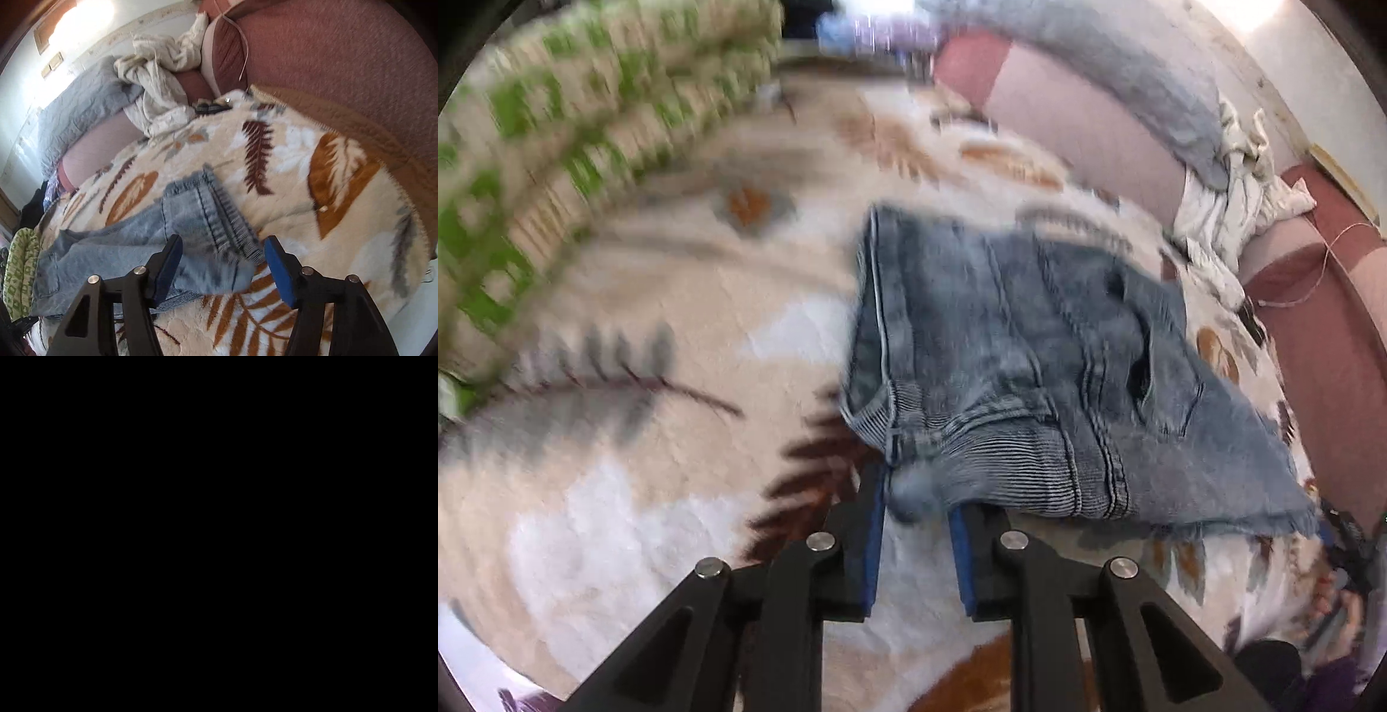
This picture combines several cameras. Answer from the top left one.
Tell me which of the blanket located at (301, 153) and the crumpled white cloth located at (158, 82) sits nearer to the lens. the blanket
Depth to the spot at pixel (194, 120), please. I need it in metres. about 0.461 metres
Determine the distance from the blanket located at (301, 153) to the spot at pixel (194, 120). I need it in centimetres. about 34.9 centimetres
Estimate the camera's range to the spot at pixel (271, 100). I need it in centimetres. about 37.1 centimetres
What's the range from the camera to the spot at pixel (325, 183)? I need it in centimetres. about 17.3 centimetres
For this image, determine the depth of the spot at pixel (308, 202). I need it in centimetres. about 17.3 centimetres
